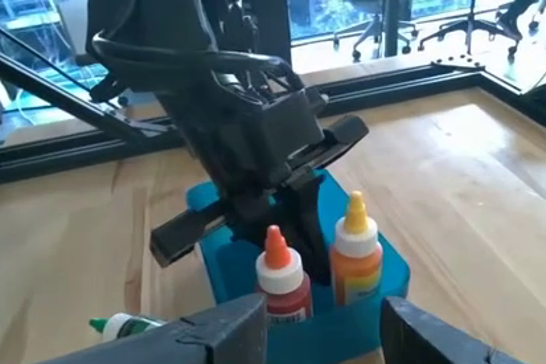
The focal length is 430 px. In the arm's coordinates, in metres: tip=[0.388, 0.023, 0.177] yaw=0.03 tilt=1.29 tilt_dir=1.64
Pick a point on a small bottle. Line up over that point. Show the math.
Small bottle: pixel (354, 250)
Where the gripper would land: below the image
Offset right in the image ≈ 0.017 m
Offset up in the image ≈ 0.132 m
Image right, in the arm's axes = (cos(yaw), sin(yaw)) = (cos(0.03), sin(0.03)) = (1.000, 0.030)
Image up, in the arm's axes = (-sin(yaw), cos(yaw)) = (-0.030, 1.000)
Move = offset right × image right + offset up × image up = 0.017 × (1.000, 0.030) + 0.132 × (-0.030, 1.000) = (0.013, 0.133) m
New position = tip + move = (0.388, 0.023) + (0.013, 0.133) = (0.401, 0.156) m
Length of the move = √(0.013² + 0.133²) = 0.134 m
Lined up to begin with (within 0.02 m)? 0.134 ≥ 0.02, so no
